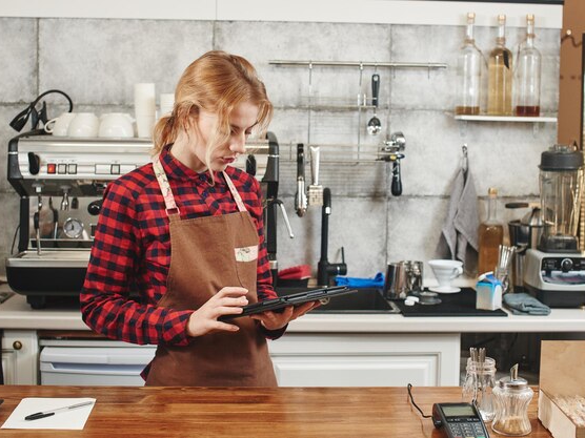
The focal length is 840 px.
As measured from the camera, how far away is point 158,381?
2.12 meters

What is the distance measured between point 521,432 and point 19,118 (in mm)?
2419

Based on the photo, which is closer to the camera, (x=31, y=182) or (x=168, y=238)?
(x=168, y=238)

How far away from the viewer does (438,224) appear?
149 inches

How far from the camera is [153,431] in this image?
5.67ft

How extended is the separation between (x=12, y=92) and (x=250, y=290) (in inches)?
74.9

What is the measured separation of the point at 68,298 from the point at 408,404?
1714mm

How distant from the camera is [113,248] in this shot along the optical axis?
2.03 m

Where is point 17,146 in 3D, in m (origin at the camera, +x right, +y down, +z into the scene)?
(-1.03, -0.27, 3.12)

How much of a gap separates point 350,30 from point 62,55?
4.11 feet

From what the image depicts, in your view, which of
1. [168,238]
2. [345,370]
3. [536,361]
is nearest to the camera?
[168,238]

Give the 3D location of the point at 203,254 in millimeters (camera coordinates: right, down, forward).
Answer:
(-228, 92, 2150)

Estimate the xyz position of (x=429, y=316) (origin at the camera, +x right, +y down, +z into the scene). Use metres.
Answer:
(0.51, 0.36, 3.09)

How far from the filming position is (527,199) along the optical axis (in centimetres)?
382

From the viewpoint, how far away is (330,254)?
149 inches

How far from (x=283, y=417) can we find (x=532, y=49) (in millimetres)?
2419

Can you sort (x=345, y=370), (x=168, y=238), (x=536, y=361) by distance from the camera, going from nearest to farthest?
1. (x=168, y=238)
2. (x=345, y=370)
3. (x=536, y=361)

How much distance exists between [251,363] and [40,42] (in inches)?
81.5

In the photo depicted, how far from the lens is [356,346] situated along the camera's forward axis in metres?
3.08

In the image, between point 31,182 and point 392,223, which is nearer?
point 31,182

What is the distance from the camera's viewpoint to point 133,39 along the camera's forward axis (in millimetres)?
3610

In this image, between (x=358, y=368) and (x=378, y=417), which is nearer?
(x=378, y=417)

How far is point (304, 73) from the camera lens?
3681 mm
